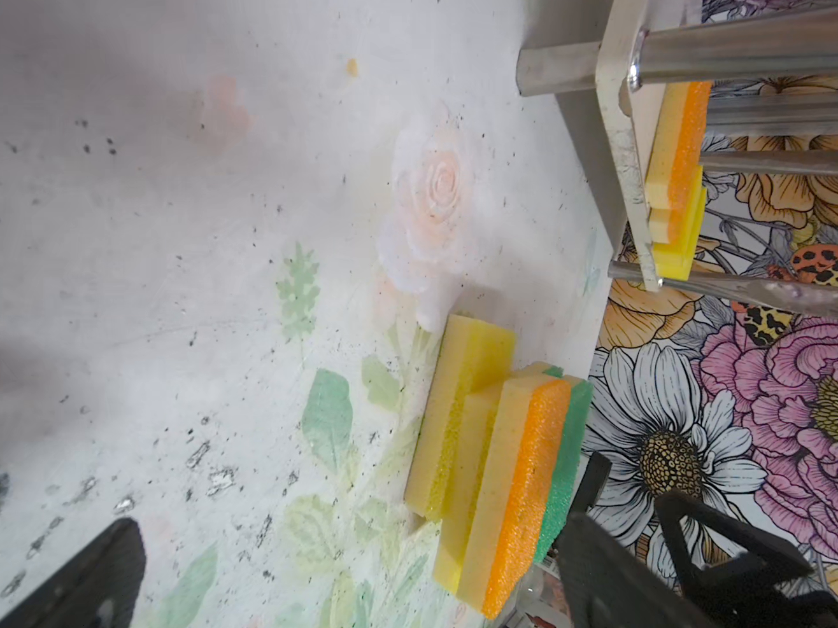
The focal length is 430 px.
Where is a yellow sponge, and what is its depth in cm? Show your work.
Location: (478, 347)
Opposite edges: (434, 519), (484, 322)
Apparent span = √((484 − 434)² + (519 − 322)²) = 203 px
Physical span ≈ 11.4 cm
Distance = focal length × physical span ÷ apparent span = 430 × 11.4 ÷ 203 = 24.1 cm
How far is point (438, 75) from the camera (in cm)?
20.7
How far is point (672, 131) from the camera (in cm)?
32.5
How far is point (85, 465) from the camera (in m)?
0.115
